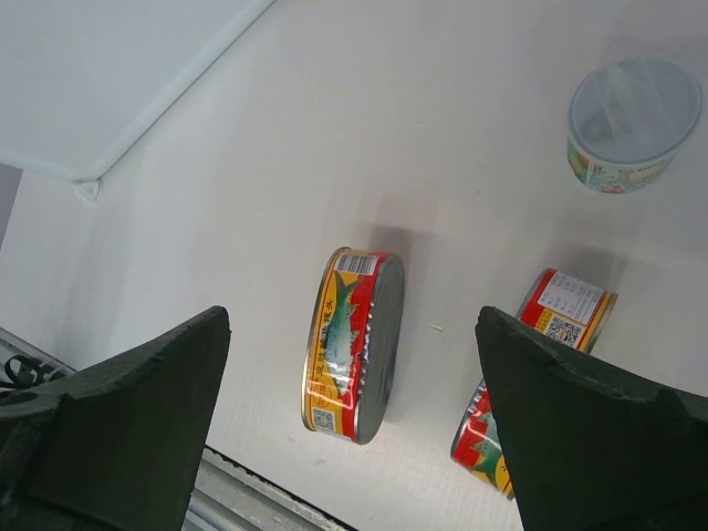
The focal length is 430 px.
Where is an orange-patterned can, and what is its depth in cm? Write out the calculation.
Location: (350, 360)
Edge pixels: (338, 435), (367, 251)
Apparent size = sqrt((367 - 338)^2 + (435 - 251)^2) = 186 px
Real size: about 13.3 cm
Distance = focal length * real size / apparent size = 430 * 13.3 / 186 = 30.7 cm
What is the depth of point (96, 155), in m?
0.509
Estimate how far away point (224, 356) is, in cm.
14.6
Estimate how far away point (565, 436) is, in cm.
8.5
